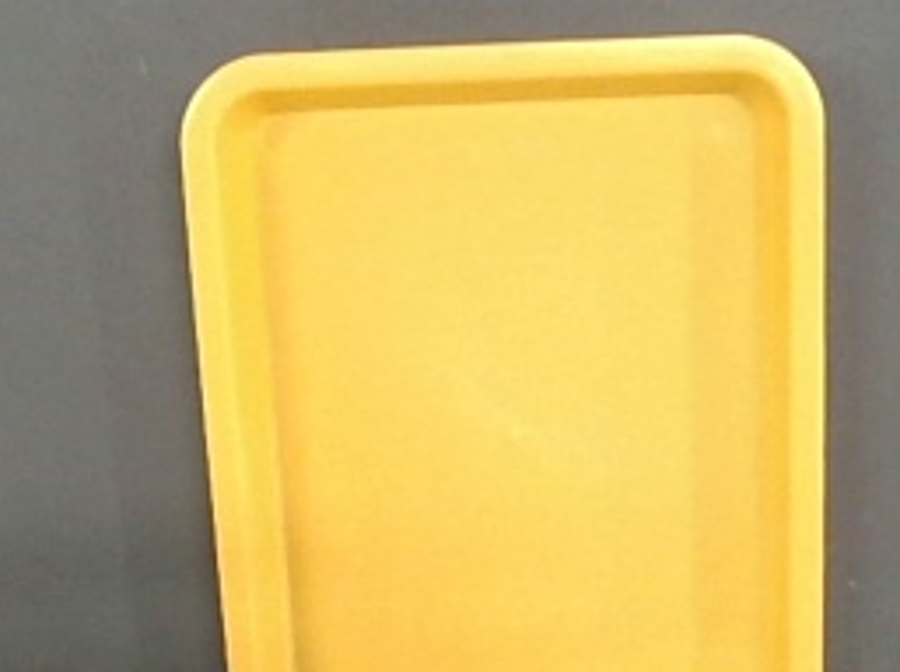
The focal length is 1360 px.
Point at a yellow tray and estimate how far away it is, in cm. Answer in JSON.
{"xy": [509, 281], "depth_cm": 59.6}
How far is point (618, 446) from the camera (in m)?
0.610
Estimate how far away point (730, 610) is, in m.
0.625
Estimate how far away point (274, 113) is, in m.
0.579
